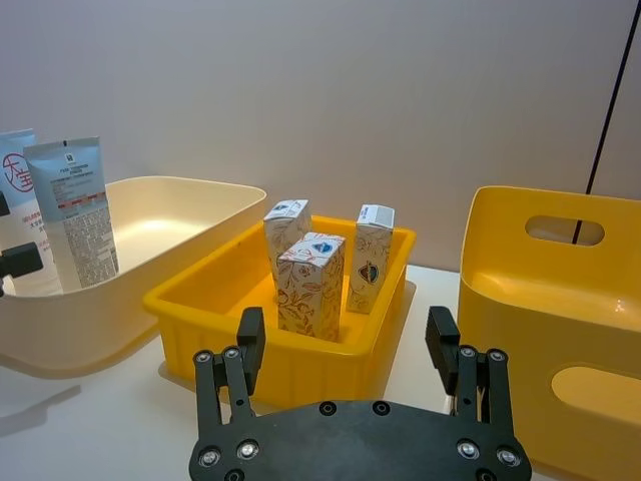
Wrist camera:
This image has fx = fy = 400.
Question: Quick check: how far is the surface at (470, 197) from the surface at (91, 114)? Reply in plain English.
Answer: Around 605 mm, point to point.

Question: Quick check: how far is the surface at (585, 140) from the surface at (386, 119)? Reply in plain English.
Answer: Around 216 mm, point to point.

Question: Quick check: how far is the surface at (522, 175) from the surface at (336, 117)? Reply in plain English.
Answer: Around 233 mm, point to point.

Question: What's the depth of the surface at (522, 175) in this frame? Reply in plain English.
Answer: Around 448 mm.

